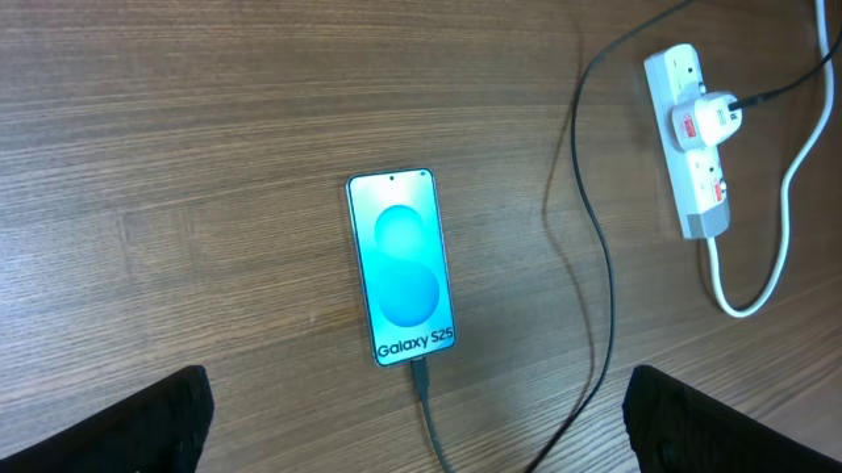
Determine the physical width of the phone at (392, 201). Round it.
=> 7 centimetres
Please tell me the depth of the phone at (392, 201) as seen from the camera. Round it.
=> 33 centimetres
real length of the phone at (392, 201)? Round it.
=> 14 centimetres
